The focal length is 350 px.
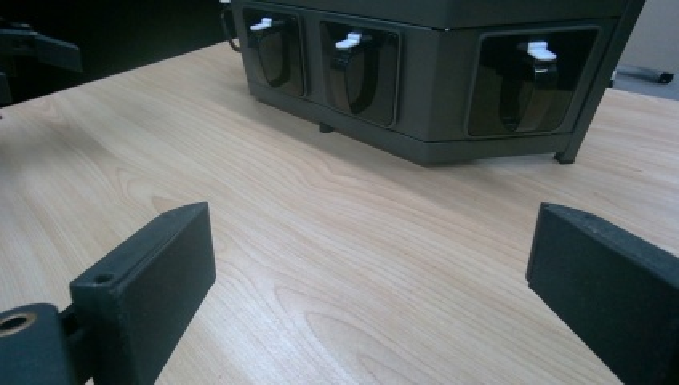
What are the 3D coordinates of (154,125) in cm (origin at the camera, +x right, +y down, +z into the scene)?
(-22.8, -8.3, 43.0)

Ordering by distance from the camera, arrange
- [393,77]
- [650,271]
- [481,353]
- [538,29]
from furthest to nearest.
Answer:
1. [393,77]
2. [538,29]
3. [481,353]
4. [650,271]

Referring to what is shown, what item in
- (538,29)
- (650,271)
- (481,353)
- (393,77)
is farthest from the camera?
(393,77)

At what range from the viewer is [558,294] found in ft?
0.278

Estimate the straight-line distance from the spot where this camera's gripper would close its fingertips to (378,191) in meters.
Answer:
0.181

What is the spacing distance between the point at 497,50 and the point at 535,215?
12.4 centimetres

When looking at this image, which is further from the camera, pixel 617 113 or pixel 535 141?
pixel 617 113

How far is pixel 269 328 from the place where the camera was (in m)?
0.199

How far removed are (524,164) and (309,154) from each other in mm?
198

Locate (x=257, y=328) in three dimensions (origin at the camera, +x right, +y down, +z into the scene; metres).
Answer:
(-0.047, 0.078, 0.200)

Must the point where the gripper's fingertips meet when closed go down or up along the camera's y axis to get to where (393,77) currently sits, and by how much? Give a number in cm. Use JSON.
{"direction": "up", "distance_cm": 10.2}

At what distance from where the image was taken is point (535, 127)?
27.2 cm

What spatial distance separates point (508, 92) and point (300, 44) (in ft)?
0.658

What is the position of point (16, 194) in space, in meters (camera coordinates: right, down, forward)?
(-0.305, 0.002, 0.328)

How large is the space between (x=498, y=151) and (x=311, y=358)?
236 mm

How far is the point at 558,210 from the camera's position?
0.279 ft

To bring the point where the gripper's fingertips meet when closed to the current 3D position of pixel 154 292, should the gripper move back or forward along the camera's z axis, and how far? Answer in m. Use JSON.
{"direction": "back", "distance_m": 0.044}

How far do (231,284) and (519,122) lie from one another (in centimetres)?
24.3

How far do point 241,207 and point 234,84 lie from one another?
0.983 ft

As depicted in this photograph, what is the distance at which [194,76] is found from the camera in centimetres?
56.7

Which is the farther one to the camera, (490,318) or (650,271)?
(490,318)

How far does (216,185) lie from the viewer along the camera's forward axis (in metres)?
0.319

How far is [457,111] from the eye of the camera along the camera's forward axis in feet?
0.929

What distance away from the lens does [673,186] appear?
279 millimetres

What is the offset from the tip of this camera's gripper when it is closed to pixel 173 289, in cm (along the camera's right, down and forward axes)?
(-4.4, 1.4, -3.8)

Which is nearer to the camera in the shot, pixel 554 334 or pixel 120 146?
pixel 554 334

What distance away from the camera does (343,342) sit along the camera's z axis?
0.623ft
